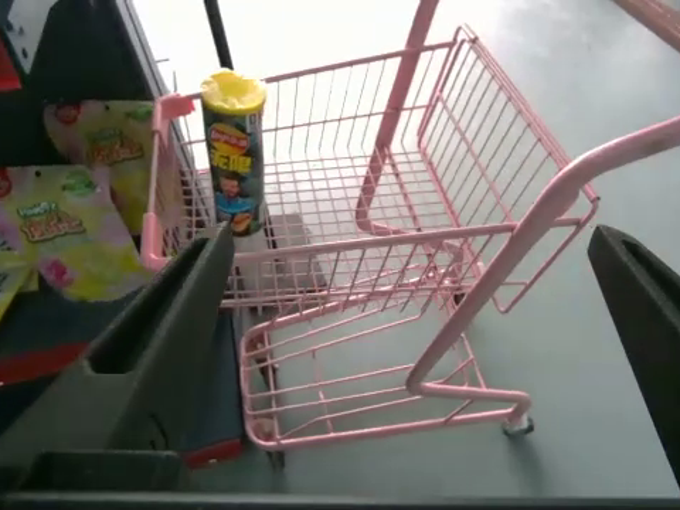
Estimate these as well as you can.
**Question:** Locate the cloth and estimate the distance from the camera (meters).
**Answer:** No cloth in view, so I can't say.

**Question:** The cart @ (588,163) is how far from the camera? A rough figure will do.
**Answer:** 0.39 meters

